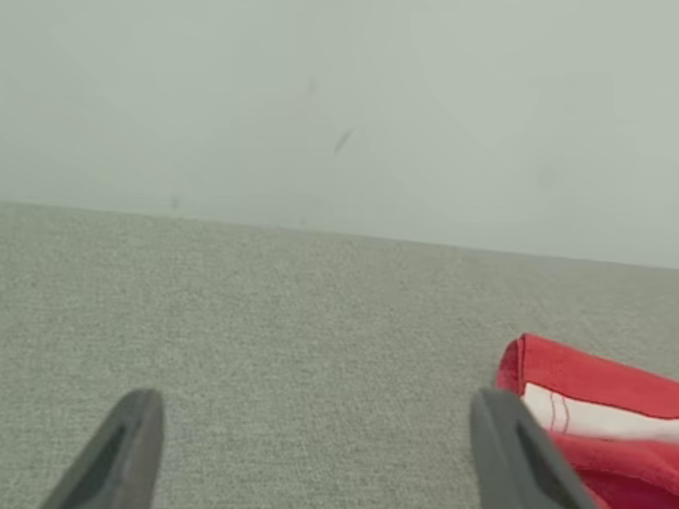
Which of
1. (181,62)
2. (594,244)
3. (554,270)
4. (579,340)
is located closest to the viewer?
(579,340)

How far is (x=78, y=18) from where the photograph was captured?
1.673 ft

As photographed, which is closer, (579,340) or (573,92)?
(579,340)

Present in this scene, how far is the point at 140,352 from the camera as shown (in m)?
0.28

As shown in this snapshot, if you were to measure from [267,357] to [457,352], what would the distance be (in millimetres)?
86

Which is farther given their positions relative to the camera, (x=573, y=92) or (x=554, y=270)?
(x=573, y=92)

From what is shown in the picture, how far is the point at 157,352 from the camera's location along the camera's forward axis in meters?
0.28

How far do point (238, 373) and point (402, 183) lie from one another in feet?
1.18

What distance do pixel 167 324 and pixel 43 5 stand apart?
0.30 m

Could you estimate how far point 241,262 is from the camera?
36.9cm

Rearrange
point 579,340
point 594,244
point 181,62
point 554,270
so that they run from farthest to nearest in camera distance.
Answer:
1. point 594,244
2. point 181,62
3. point 554,270
4. point 579,340

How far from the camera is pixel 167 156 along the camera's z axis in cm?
56.7

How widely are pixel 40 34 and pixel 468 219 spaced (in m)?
0.35

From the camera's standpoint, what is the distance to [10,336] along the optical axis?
27.6cm

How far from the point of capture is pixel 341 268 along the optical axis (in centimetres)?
38.5

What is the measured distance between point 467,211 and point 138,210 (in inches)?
10.26

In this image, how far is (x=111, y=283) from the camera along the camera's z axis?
32.5 centimetres

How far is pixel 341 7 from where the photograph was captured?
54.6 cm

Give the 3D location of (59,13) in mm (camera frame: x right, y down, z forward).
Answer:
(-180, -153, 505)

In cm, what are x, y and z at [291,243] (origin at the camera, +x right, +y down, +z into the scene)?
(-2.6, -0.5, 40.7)

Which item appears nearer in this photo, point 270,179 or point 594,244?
point 270,179

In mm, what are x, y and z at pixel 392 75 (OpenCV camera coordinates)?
(36, -127, 577)

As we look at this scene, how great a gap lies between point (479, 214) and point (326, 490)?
0.44 m
